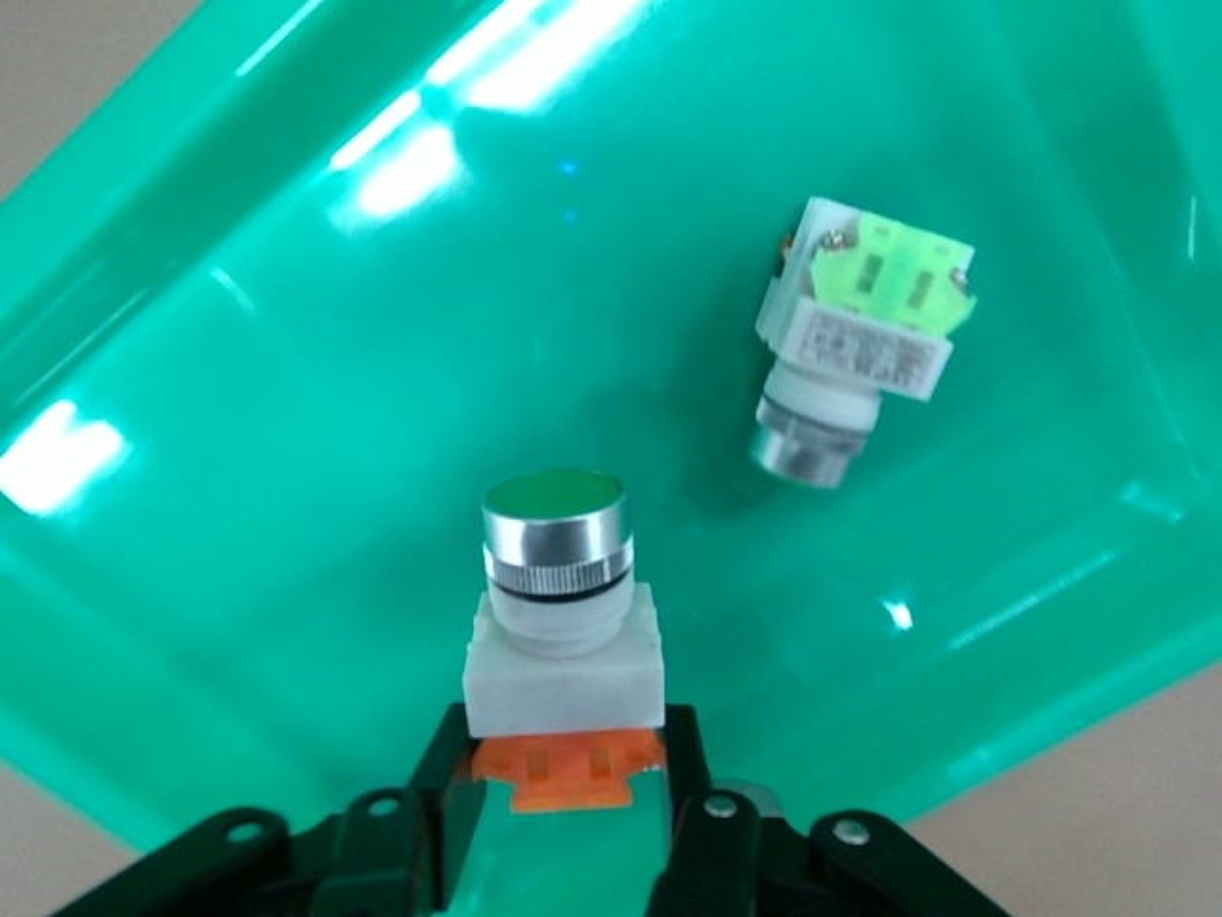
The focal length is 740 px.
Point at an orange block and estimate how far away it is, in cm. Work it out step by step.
Position in the image: (569, 768)
Edge pixels: (568, 735), (572, 809)
Apparent size = √((572 - 568)² + (809 - 735)²) = 74 px
True size ≈ 1.5 cm
Distance = focal length · true size / apparent size = 740 · 1.5 / 74 = 15.0 cm
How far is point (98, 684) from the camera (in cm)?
21.1
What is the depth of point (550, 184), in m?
0.17
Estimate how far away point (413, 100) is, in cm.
16.5
